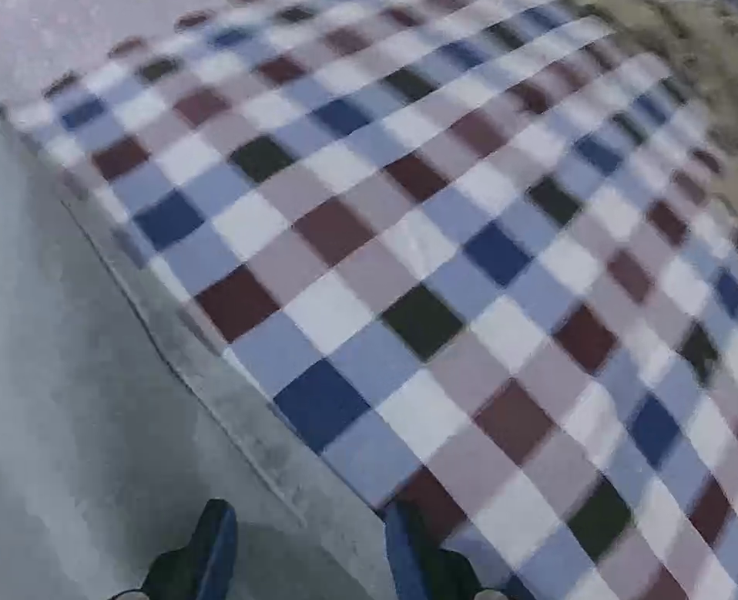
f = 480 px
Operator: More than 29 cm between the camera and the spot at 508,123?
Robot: nope
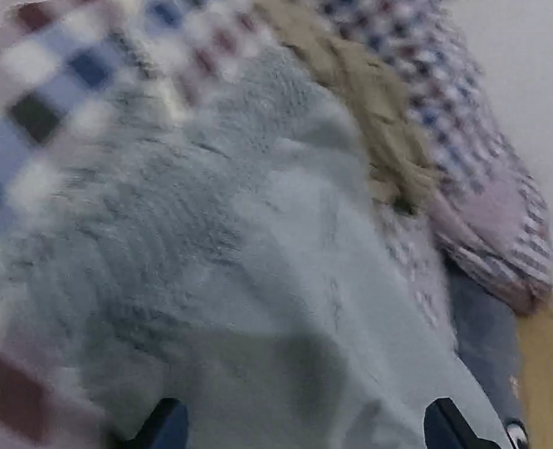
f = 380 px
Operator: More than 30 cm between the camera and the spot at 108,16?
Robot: nope
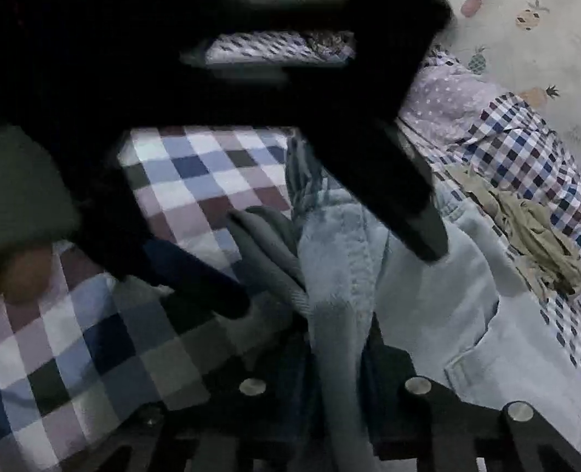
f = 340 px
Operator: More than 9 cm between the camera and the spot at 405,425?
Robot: nope
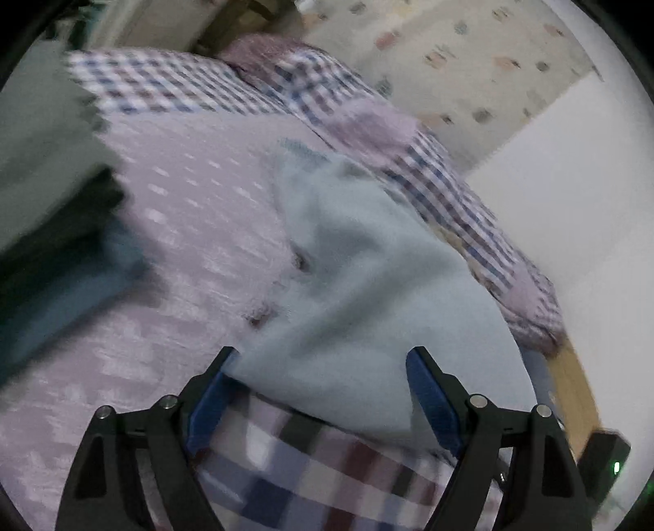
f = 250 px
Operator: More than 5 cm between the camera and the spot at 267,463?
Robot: yep
